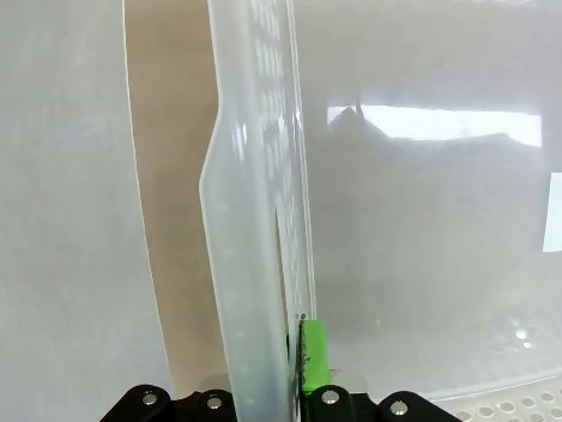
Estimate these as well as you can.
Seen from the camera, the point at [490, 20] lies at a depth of 14.0 cm.
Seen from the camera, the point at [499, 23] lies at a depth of 14.0 cm.
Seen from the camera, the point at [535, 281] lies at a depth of 16.9 cm.
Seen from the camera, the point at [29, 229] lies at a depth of 109.8 cm.
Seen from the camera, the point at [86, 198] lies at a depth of 106.2 cm.
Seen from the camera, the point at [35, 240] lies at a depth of 110.5 cm.
